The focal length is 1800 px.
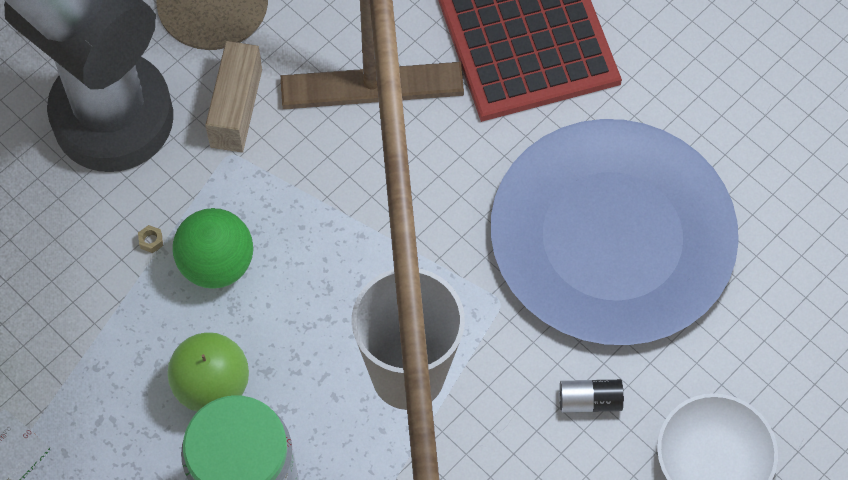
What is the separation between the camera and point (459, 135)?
1573 mm

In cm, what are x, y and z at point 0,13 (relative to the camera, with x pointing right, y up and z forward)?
(-38.2, 20.4, 162.0)

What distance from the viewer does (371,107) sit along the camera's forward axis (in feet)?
5.196

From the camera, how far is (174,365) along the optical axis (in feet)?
4.695

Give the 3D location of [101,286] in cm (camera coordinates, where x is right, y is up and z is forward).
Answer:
(-27.2, -3.9, 151.3)

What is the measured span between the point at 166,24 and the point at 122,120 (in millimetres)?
131

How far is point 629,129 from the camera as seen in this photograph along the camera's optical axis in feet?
5.115

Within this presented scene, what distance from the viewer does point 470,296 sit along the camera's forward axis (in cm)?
151.2

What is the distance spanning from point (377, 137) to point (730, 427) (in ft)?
1.292

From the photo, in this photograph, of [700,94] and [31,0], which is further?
[700,94]

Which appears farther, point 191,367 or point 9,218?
point 9,218

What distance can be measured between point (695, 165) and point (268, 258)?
14.75 inches

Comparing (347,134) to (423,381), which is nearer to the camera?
(423,381)

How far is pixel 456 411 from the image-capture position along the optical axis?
4.826 feet

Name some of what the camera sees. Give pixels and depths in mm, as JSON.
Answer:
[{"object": "cup", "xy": [385, 333], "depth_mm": 1182}, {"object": "plate", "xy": [614, 232], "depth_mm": 1532}]

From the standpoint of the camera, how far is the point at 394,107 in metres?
1.089

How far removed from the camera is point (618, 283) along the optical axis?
151.3 centimetres

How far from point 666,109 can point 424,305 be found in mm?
506
